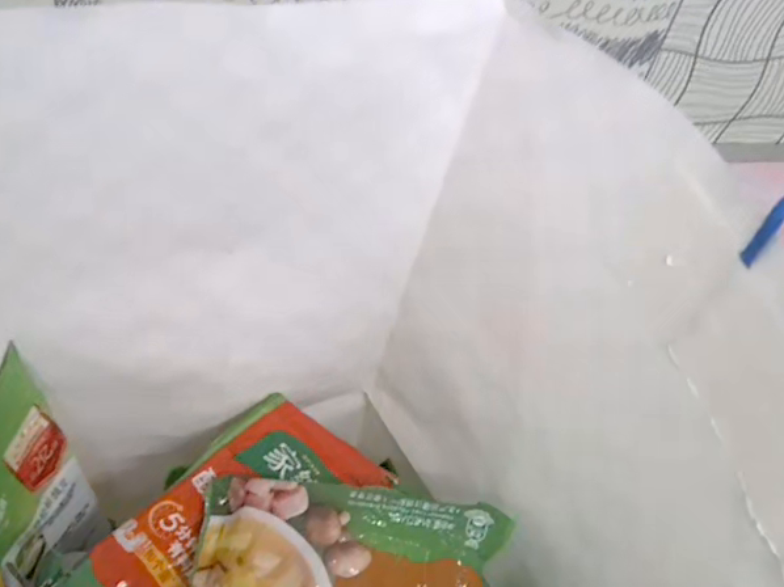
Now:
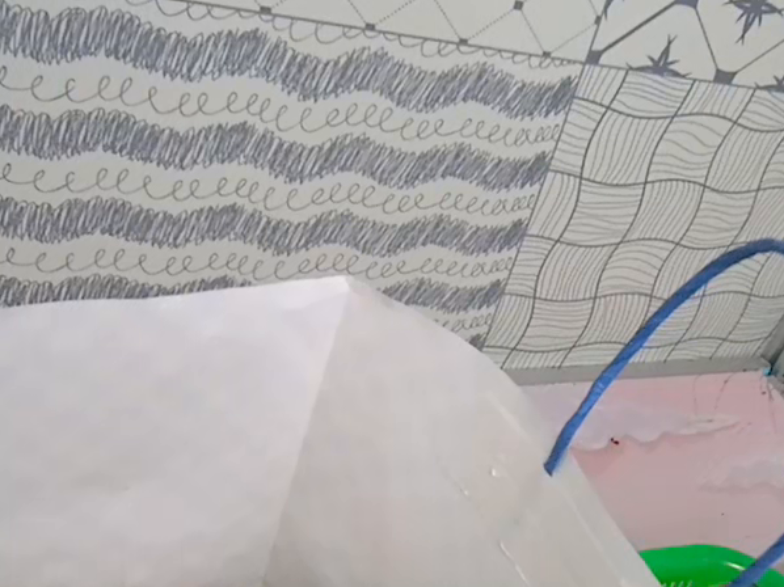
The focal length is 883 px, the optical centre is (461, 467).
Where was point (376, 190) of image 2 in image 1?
out of view
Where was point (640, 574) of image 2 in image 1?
out of view
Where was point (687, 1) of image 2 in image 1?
out of view
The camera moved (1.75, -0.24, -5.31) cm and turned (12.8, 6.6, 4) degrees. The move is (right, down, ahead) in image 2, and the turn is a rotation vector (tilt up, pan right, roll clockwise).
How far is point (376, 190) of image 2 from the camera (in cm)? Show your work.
Same point in image 1: out of view, so can't triangulate
Estimated depth: about 64.9 cm
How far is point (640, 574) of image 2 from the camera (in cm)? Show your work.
Same point in image 1: out of view, so can't triangulate
Estimated depth: about 28.8 cm
